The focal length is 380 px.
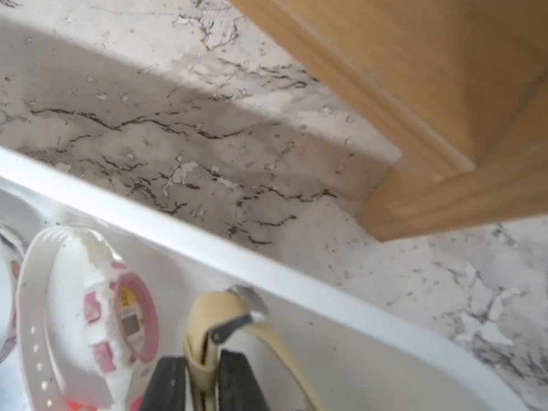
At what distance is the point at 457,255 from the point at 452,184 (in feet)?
0.253

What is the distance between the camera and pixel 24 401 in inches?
4.73

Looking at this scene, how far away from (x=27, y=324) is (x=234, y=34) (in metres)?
0.127

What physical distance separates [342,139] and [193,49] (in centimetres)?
6.8

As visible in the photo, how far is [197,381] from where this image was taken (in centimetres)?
9.3

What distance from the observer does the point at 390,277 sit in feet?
0.500

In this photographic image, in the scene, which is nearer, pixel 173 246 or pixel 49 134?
pixel 173 246

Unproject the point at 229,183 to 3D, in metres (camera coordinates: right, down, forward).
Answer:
(-0.018, -0.008, 0.144)

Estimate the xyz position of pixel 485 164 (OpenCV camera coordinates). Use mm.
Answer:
(36, -8, 77)

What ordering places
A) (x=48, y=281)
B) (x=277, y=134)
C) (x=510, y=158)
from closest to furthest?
(x=510, y=158), (x=48, y=281), (x=277, y=134)

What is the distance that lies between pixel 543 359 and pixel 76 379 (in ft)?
0.527

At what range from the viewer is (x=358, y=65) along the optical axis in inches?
3.04

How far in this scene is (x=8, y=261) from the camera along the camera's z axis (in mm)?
115

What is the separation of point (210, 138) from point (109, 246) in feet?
0.179

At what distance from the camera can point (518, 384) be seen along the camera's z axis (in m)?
0.157

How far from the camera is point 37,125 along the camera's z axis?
0.131 metres

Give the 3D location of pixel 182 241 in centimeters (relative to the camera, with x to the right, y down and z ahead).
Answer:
(-1.9, 0.7, 7.5)

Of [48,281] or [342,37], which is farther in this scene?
[48,281]

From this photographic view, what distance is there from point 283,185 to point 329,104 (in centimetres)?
3.6

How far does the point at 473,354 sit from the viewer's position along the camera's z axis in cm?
15.5

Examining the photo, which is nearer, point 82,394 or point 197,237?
point 197,237

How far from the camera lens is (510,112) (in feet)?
0.267

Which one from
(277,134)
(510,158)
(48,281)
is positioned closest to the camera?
(510,158)
